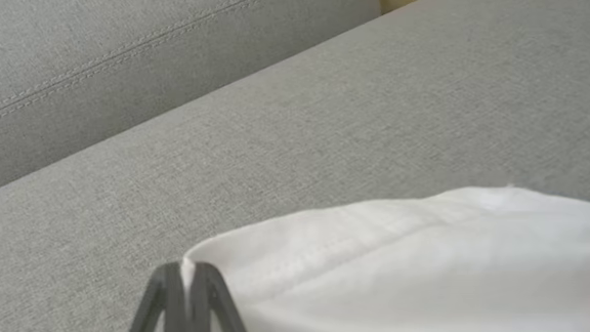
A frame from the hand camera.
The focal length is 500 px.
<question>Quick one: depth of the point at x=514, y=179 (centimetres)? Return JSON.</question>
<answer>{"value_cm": 22.0}</answer>
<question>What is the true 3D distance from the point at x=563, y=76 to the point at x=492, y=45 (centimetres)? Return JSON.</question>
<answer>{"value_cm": 4.2}</answer>
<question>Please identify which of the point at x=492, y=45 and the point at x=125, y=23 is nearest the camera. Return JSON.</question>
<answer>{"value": "point at x=492, y=45"}</answer>
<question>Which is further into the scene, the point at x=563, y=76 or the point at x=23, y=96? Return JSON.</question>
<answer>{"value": "point at x=23, y=96"}</answer>
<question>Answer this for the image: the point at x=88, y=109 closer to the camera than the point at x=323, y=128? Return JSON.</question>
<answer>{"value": false}</answer>
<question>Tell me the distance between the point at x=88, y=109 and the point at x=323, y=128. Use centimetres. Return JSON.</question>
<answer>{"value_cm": 21.3}</answer>
